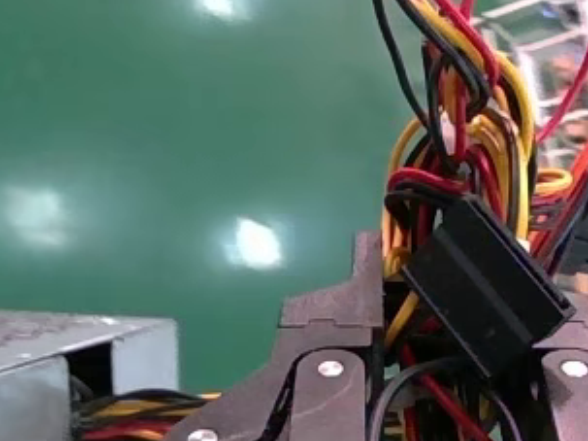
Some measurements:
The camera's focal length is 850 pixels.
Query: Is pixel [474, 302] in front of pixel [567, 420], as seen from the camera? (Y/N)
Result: N
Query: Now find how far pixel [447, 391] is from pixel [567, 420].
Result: 32 mm
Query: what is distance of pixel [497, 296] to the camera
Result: 118 mm
